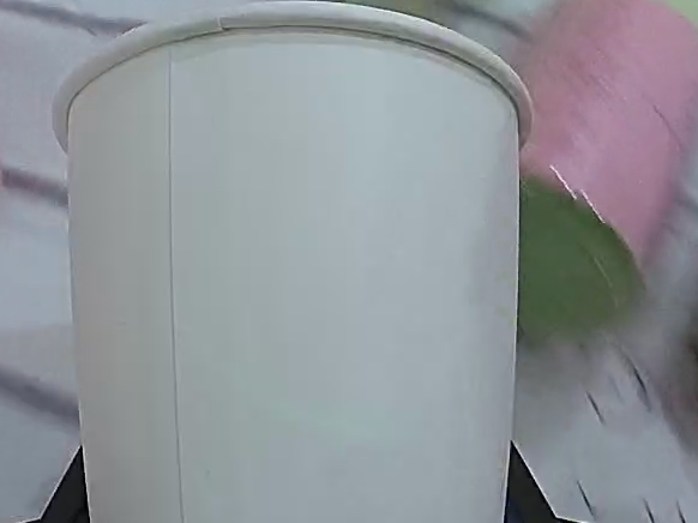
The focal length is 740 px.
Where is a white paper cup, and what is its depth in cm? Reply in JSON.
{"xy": [296, 368], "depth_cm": 8.4}
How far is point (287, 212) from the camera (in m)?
0.085
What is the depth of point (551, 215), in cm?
16.3
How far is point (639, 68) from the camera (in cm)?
17.5
